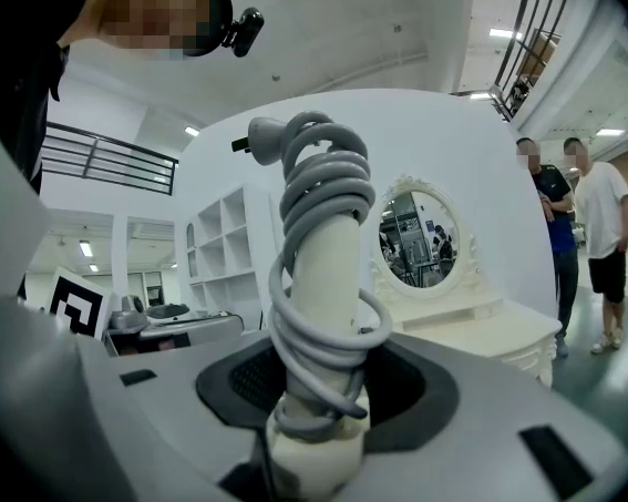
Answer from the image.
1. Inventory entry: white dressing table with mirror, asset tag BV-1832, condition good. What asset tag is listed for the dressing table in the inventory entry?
The asset tag listed is BV-1832.
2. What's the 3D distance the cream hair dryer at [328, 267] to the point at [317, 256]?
~8 mm
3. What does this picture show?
A cream-coloured appliance with a grey cord wound around it stands upright in a grey and black surface, with a white dressing table, shelves and people in the room behind it.
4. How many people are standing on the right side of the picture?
Two people
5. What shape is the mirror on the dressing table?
Oval
